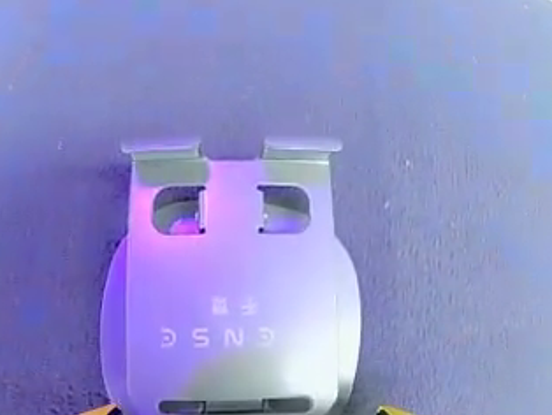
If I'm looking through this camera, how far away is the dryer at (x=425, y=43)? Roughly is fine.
dryer not found
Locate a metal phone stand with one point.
(x=231, y=317)
